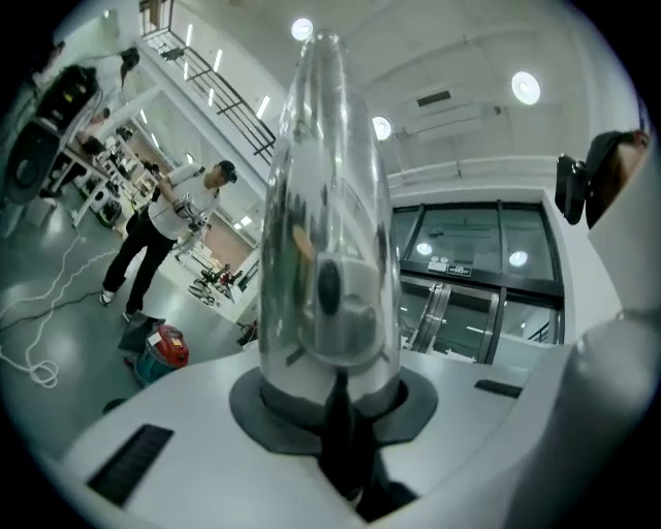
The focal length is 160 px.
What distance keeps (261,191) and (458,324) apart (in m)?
4.053

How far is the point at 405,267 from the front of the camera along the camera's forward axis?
8.478 ft

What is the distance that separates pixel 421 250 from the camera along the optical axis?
9.178 feet

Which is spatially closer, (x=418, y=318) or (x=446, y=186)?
(x=418, y=318)

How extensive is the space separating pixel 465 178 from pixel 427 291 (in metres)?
2.596

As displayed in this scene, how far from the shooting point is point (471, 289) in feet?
5.624

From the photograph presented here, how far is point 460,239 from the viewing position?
2397mm

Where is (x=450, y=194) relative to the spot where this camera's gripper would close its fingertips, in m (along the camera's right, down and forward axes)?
(2.626, -1.508, 2.629)

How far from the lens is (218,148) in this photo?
2.240m

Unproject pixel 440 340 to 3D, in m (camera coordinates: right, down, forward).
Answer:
(1.420, 1.011, 1.628)

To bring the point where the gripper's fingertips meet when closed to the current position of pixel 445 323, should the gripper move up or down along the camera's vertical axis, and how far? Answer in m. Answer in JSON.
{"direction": "down", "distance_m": 0.772}

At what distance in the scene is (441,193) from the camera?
2860 millimetres

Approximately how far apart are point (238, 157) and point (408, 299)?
4.063 metres

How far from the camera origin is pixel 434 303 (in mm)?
1963

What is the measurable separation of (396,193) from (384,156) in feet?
3.554

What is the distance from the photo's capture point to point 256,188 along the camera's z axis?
9.430ft

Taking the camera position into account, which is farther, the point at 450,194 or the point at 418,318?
the point at 450,194

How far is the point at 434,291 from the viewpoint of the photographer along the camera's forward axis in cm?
206.1

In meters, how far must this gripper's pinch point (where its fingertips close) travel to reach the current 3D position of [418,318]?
2.385

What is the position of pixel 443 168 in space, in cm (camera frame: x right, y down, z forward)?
(242.0, -197.0, 259.0)

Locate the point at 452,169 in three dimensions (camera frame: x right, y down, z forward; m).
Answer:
(2.566, -1.910, 2.469)

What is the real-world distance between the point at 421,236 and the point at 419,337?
2113 mm

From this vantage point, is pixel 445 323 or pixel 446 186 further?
pixel 446 186

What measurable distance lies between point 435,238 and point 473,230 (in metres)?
0.760
